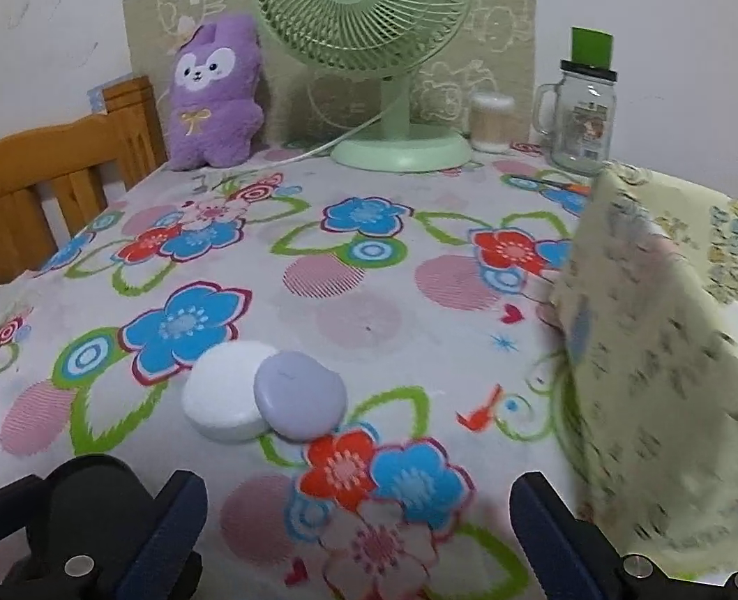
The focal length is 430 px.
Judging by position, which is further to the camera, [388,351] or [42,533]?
[388,351]

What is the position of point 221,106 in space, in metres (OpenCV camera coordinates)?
(-0.180, -0.249, 0.480)

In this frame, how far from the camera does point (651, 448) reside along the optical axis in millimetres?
96

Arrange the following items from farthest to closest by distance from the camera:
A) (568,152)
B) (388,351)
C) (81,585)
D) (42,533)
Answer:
(568,152) → (388,351) → (42,533) → (81,585)

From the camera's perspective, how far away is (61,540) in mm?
107

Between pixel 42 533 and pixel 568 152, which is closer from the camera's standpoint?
pixel 42 533

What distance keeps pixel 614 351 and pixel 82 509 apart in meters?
0.204

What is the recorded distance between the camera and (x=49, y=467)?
0.509ft

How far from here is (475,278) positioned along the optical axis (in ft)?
0.895

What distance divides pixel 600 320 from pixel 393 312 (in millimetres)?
119

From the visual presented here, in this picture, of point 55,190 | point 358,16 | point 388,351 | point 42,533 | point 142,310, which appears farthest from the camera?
point 55,190

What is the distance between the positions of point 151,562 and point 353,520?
86 mm

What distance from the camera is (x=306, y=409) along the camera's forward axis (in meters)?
0.166

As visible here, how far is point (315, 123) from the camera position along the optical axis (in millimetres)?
593

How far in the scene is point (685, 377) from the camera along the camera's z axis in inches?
3.36

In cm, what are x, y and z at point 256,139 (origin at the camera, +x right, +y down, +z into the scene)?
(-16.6, -24.6, 60.4)

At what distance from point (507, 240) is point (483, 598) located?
0.847ft

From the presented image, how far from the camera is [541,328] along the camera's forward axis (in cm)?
23.0

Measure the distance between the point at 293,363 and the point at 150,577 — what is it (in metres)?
0.112

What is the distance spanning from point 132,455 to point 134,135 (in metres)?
0.558

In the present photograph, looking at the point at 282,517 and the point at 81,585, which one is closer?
the point at 81,585

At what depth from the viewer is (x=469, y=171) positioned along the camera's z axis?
1.487 ft

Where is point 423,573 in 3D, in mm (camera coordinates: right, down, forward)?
(19, 91, 123)
